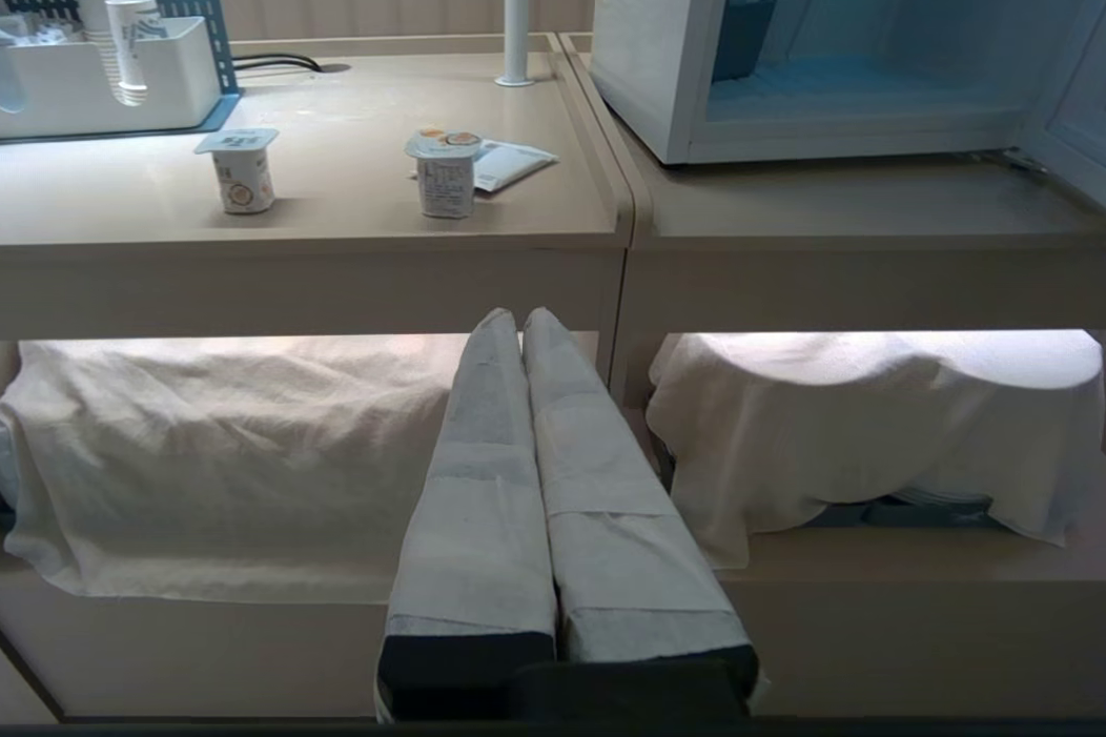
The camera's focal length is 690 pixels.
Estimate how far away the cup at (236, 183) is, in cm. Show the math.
Real span: about 7.5 cm
Edges: (236, 129), (236, 213)
Span in the image = 213 - 129 = 84 px
Depth = focal length * real span / span in the image = 690 * 7.5 / 84 = 61.6 cm
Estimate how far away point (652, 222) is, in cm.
56.5
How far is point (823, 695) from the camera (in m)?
1.05
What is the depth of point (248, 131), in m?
0.62
